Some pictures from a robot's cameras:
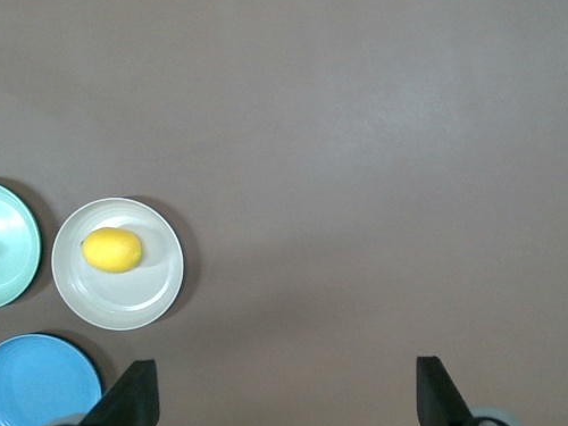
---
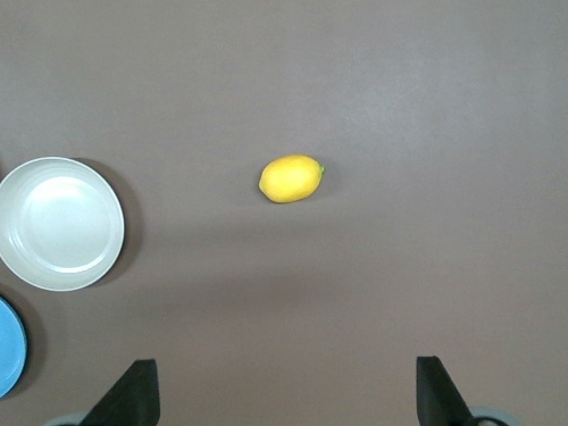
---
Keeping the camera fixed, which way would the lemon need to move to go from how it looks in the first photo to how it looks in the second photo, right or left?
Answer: right
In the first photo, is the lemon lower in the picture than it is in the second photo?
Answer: yes
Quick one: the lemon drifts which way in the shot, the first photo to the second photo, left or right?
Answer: right
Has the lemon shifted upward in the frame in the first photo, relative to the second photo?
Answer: no
